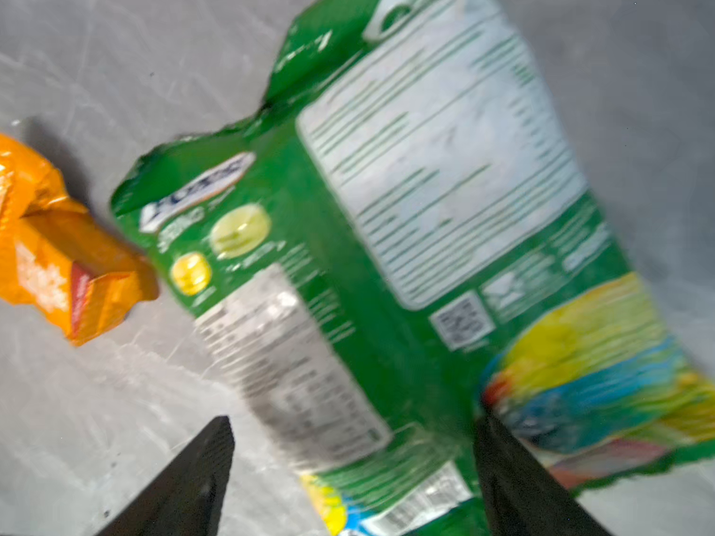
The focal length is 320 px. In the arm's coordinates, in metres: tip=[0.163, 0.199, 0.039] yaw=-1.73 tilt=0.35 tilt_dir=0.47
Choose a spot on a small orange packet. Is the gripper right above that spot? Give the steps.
Small orange packet: at (52, 262)
Going straight down, the gripper lands at: (355, 434)
Error right in the picture ≈ -0.118 m
Error up in the picture ≈ 0.042 m
Picture right, in the arm's axes = (cos(yaw), sin(yaw)) = (cos(-1.73), sin(-1.73)) = (-0.159, -0.987)
Picture up, in the arm's axes = (-sin(yaw), cos(yaw)) = (0.987, -0.159)
Move = error right × picture right + error up × picture up = -0.118 × (-0.159, -0.987) + 0.042 × (0.987, -0.159) = (0.060, 0.110) m
Target = tip + move = (0.163, 0.199) + (0.060, 0.110) = (0.223, 0.309) m
Distance to move = √(0.060² + 0.110²) = 0.125 m
Lined up (within 0.02 m)? 0.125 ≥ 0.02, so no
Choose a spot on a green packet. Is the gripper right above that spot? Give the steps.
Green packet: at (378, 238)
Going straight down, the gripper lands at: (355, 434)
Error right in the picture ≈ 0.005 m
Error up in the picture ≈ 0.056 m
Picture right, in the arm's axes = (cos(yaw), sin(yaw)) = (cos(-1.73), sin(-1.73)) = (-0.159, -0.987)
Picture up, in the arm's axes = (-sin(yaw), cos(yaw)) = (0.987, -0.159)
Move = error right × picture right + error up × picture up = 0.005 × (-0.159, -0.987) + 0.056 × (0.987, -0.159) = (0.054, -0.014) m
Target = tip + move = (0.163, 0.199) + (0.054, -0.014) = (0.217, 0.185) m
Distance to move = √(0.054² + (-0.014)²) = 0.056 m
Lined up (within 0.02 m)? 0.056 ≥ 0.02, so no
